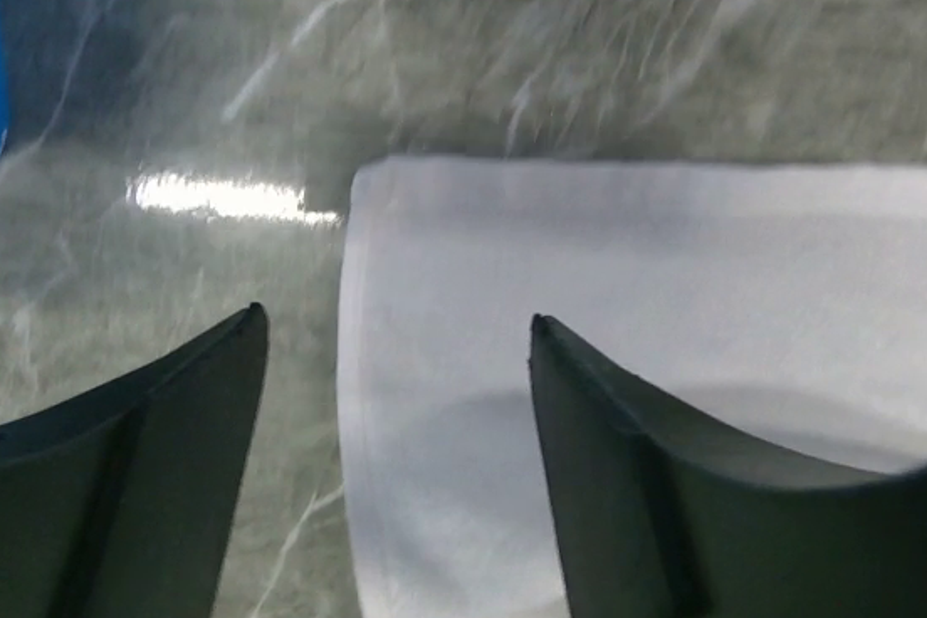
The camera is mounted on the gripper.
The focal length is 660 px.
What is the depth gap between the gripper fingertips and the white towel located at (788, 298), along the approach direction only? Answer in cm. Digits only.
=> 4.3
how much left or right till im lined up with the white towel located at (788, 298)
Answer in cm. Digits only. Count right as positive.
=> +12.5
